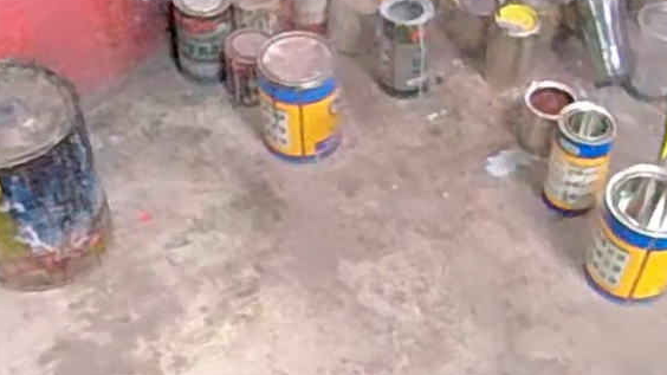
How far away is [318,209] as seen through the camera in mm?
1084

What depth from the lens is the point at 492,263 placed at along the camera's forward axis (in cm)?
101.5

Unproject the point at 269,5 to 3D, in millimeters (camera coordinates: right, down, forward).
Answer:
(-85, -245, 1193)

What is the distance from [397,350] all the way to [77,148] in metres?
0.403

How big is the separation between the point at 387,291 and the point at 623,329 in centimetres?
27.8

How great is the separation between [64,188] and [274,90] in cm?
28.5

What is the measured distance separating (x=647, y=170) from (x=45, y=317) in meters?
0.697

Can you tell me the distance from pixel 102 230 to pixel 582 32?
75.8 cm

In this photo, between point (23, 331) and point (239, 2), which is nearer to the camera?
point (23, 331)

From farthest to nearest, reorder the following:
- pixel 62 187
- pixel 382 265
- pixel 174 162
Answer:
pixel 174 162 > pixel 382 265 > pixel 62 187

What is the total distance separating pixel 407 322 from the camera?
0.967 metres

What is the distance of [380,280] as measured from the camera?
3.310 ft

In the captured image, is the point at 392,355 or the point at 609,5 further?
the point at 609,5

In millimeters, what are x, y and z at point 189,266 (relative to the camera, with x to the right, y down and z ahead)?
(-169, 95, 1024)

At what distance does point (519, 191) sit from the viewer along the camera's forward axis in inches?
43.10

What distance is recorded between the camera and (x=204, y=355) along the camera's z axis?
3.098ft

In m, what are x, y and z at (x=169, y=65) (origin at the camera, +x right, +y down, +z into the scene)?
(-0.224, -0.166, 1.218)

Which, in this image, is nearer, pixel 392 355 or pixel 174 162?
pixel 392 355

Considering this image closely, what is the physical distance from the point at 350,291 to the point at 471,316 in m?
0.144

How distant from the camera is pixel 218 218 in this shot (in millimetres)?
1077

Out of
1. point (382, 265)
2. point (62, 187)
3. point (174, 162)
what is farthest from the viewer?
point (174, 162)

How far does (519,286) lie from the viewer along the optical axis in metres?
0.993

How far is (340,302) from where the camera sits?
0.989m
